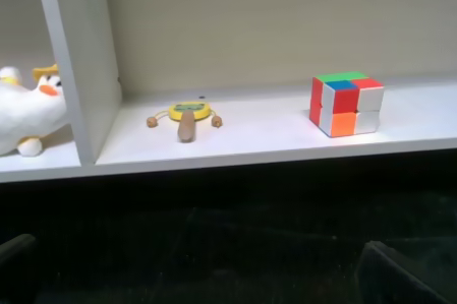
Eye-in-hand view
lateral/vertical alignment correction for the divider near (74, 57)
Left: 11.1cm and up: 0.2cm.
Measure how far the small rattle near (185, 117) is from the gripper's fingertips.
29.3cm.
What distance along the pointing axis separates the jaws from the colour cube near (344, 105)?
22.7cm.
By how much should the gripper move forward to bring its tips level with the white plush duck near (9, 116)?
20.5cm.
From the jaws, how far left or right is the colour cube near (344, 105)?
Right: 13.4cm.
What direction, left or right, puts the gripper in line with the white plush duck near (9, 116)?
Left.
